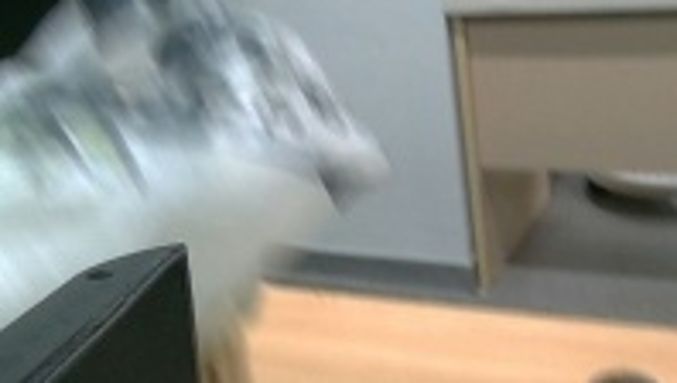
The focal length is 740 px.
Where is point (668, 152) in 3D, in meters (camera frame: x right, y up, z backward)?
(0.674, 0.082, -1.430)

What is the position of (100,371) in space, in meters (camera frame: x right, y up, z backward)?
(-0.023, -0.018, -0.078)

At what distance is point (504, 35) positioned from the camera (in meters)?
1.521

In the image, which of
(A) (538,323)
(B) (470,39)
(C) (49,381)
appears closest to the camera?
(C) (49,381)

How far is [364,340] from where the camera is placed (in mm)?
570

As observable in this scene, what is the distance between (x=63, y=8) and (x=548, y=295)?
1.188 metres

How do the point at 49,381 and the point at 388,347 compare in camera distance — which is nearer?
the point at 49,381

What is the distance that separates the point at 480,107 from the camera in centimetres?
161.9

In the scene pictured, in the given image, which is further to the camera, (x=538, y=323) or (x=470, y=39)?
(x=470, y=39)

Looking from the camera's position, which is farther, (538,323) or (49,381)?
(538,323)

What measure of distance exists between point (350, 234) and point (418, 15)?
0.596 m

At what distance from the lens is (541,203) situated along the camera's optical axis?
210.1 cm

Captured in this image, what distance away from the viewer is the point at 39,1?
63.52 inches

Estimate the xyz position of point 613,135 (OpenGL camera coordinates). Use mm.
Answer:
(574, 119, -1480)

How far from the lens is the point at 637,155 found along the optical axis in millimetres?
1467

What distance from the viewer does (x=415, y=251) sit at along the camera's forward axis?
182.1 cm

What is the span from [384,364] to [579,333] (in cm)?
14.4

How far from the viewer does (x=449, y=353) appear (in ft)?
1.743

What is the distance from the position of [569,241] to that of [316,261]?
67.3 centimetres

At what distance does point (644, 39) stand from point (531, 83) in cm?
25.4

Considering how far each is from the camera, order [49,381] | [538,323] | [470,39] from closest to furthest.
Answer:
[49,381] < [538,323] < [470,39]

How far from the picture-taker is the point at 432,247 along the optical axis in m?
1.793

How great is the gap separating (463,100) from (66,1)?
81.3cm
